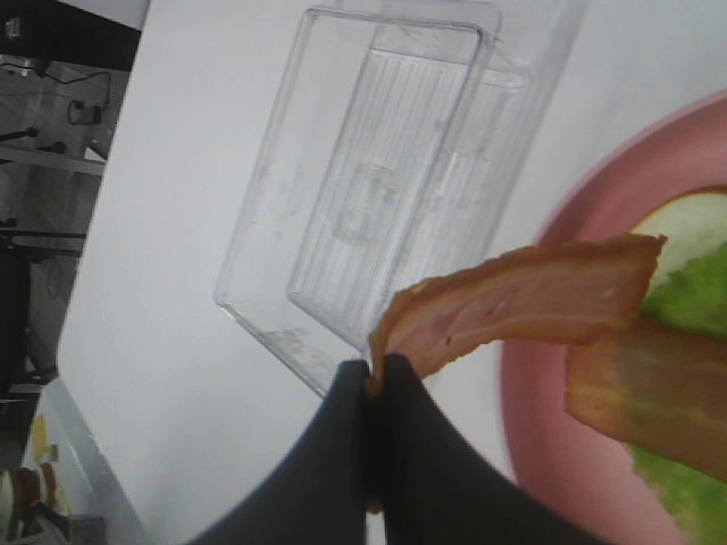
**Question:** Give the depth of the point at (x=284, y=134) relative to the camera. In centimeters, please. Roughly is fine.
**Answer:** 35 cm

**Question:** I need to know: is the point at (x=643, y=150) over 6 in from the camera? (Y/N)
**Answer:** Y

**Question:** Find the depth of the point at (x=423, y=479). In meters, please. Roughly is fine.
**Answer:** 0.07 m

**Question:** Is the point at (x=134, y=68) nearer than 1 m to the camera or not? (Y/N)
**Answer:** Y

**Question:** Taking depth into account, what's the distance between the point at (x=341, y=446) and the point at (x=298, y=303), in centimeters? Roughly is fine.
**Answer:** 29 cm

